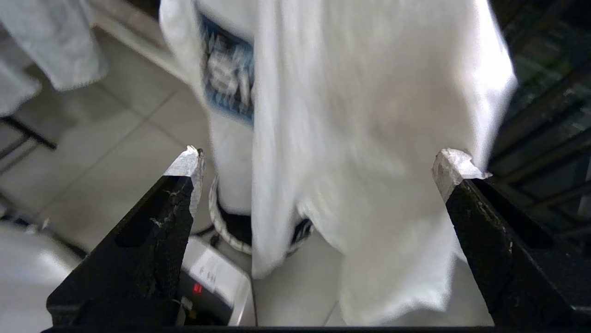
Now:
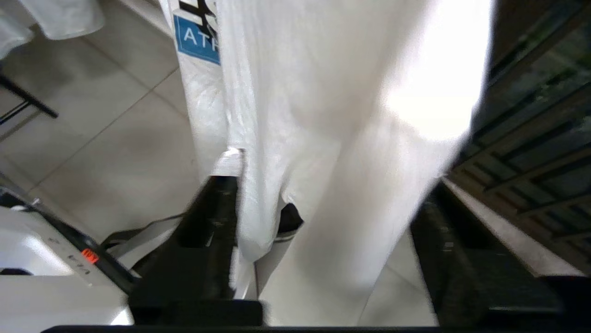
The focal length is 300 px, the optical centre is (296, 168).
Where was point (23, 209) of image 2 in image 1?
[34, 232]
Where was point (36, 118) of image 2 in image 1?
[35, 150]
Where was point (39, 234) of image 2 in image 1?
[50, 252]
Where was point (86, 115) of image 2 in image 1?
[84, 145]
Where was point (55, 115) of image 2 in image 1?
[53, 146]
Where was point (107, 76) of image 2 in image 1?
[104, 107]
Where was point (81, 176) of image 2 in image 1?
[80, 204]
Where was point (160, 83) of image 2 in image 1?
[156, 111]
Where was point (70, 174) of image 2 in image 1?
[69, 203]
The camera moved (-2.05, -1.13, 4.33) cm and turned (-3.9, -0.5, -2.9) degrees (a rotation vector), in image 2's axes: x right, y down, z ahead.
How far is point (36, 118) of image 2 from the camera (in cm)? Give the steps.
Same point in image 1: (35, 150)
Lens distortion: small
Without the rotation = (35, 150) rotated by (3.9, 0.5, 2.9) degrees = (39, 116)
Parallax in x = 39 - 36 = 3 px, too small to triangulate
Depth by eye: about 129.8 cm
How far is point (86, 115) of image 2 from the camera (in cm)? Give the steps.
Same point in image 1: (84, 145)
Lens distortion: small
Without the rotation = (84, 145) rotated by (3.9, 0.5, 2.9) degrees = (88, 114)
Parallax in x = 88 - 86 = 2 px, too small to triangulate
Depth by eye: about 129.9 cm
